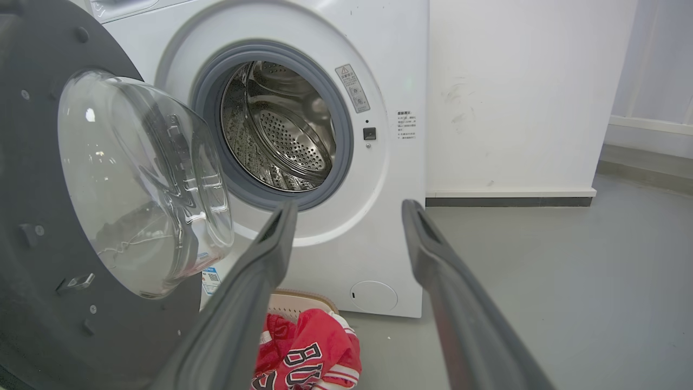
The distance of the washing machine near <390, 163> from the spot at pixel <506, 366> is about 437 mm.
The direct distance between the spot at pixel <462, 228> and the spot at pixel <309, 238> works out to 660 mm.
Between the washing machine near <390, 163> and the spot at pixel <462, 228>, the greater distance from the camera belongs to the spot at pixel <462, 228>.
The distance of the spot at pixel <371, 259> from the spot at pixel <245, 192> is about 322 mm.
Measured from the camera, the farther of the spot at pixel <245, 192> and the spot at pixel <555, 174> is the spot at pixel <555, 174>.
